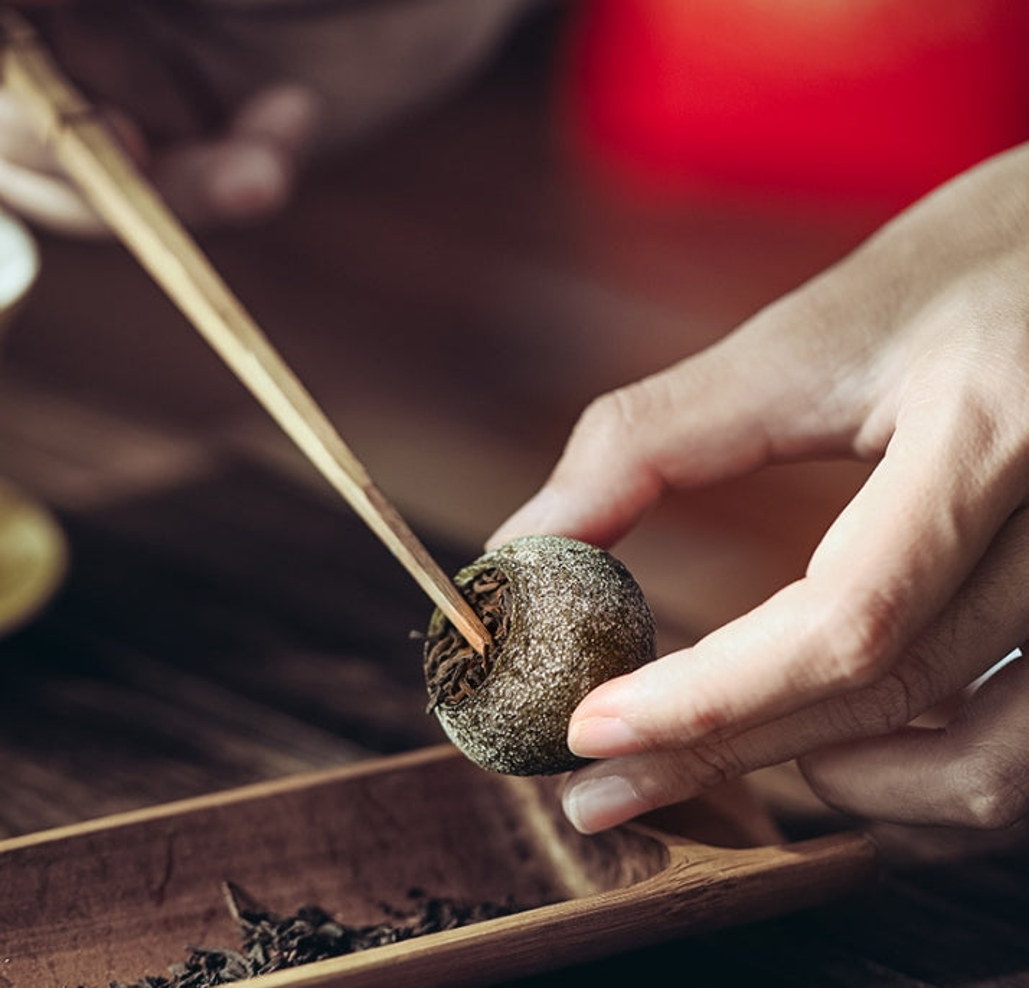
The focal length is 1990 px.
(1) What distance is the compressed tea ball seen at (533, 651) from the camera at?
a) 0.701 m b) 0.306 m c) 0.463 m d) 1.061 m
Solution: b
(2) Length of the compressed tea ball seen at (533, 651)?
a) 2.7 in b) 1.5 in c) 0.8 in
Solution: b
